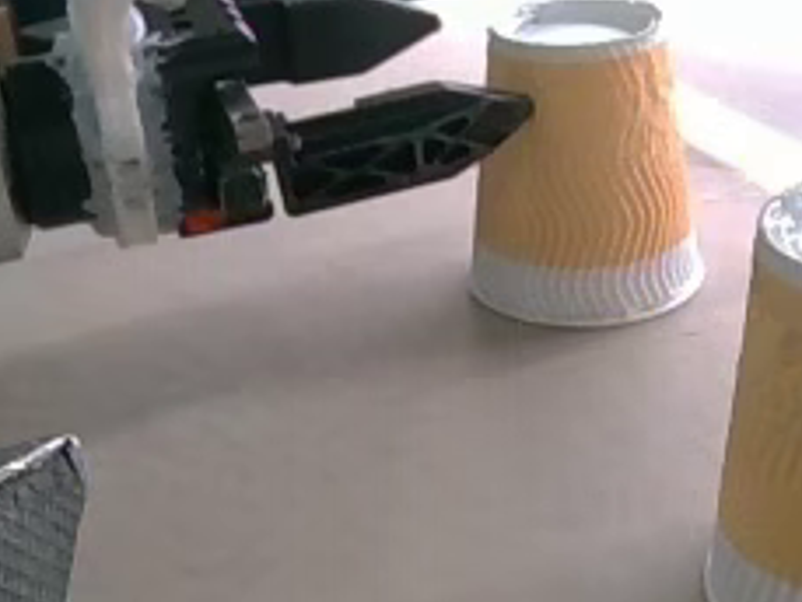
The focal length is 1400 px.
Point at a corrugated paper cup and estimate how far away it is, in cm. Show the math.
Pixel: (586, 243)
Edge pixels: (588, 1), (588, 323)
Size in pixels = 323 − 1 = 322 px
Physical size ≈ 9.4 cm
Distance = focal length × physical size / size in pixels = 1400 × 9.4 / 322 = 40.9 cm
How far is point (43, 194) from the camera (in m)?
0.378
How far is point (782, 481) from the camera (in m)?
0.273
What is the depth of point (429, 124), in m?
0.383
